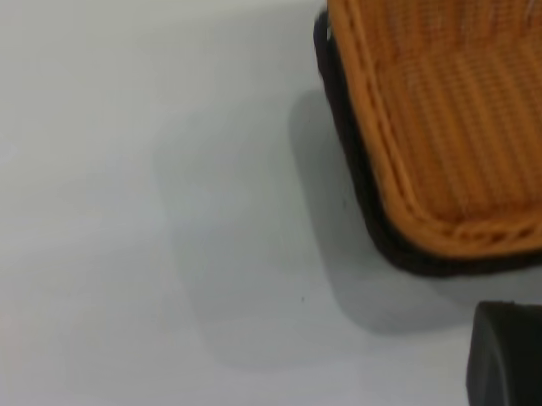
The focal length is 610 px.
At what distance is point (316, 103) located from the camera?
48.7 cm

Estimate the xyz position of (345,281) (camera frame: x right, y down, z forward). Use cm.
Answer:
(5.2, 5.4, 42.2)

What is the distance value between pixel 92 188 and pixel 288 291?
0.160 metres

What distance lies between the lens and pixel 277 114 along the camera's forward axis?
48.2 cm

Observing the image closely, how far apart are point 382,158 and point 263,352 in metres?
0.163

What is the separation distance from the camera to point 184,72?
49.7cm

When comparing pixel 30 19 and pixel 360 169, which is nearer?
pixel 360 169

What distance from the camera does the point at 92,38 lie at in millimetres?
509

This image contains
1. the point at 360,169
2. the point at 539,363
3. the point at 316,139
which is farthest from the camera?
the point at 316,139

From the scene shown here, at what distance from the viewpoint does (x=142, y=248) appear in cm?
42.8

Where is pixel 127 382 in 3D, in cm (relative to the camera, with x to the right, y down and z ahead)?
(-9.0, 11.3, 38.8)

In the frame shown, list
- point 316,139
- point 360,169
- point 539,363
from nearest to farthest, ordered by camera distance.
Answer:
point 539,363, point 360,169, point 316,139

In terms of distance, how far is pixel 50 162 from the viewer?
0.455 metres

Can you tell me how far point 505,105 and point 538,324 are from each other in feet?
1.086

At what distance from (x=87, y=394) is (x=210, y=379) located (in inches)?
2.98

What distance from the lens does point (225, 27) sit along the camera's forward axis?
0.519 metres

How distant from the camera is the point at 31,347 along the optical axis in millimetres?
395

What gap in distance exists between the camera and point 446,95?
41.4cm

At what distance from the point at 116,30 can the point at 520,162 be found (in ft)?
1.091

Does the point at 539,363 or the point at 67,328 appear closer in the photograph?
the point at 539,363

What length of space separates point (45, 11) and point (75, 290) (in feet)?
0.816

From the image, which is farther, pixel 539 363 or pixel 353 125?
pixel 353 125

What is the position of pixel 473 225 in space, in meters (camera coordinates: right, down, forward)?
(0.099, 0.011, 0.299)
